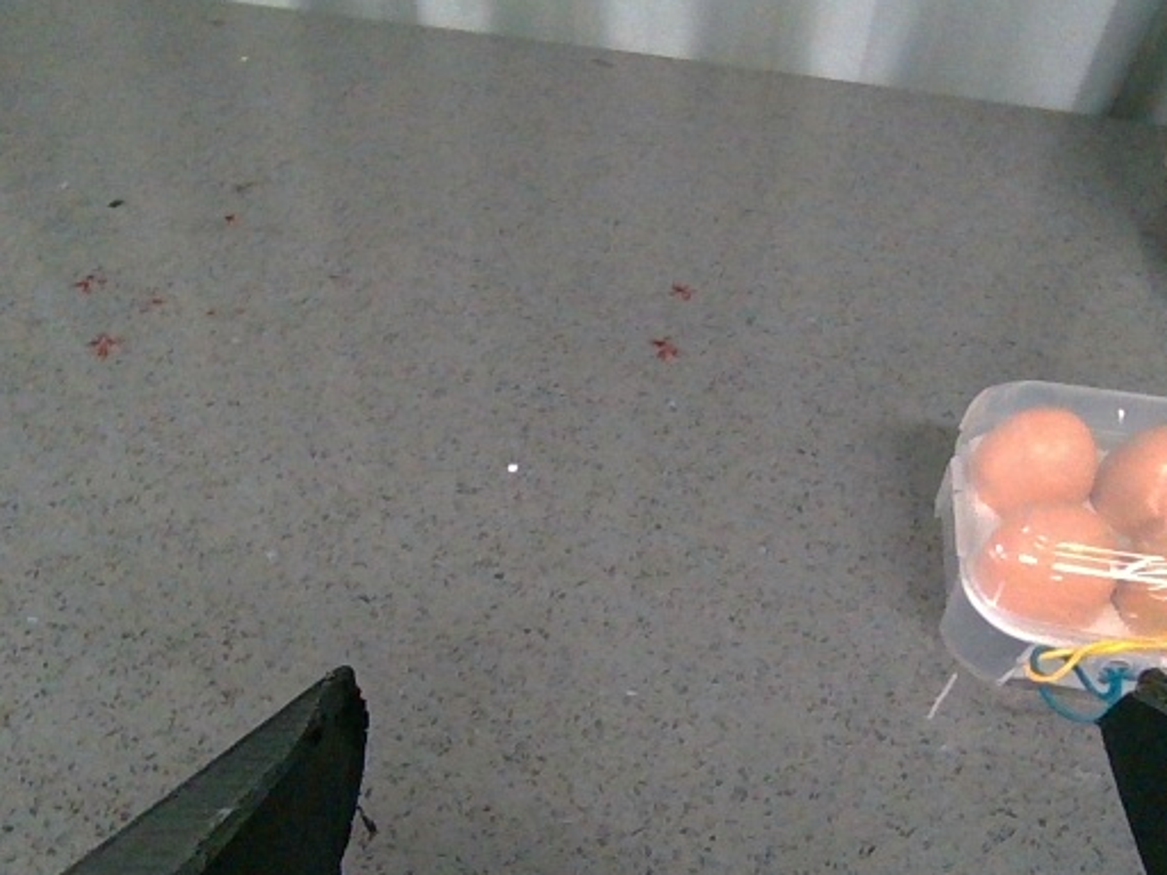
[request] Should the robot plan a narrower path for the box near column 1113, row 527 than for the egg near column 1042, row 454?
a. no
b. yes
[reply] a. no
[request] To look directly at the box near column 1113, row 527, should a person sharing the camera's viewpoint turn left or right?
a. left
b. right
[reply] b. right
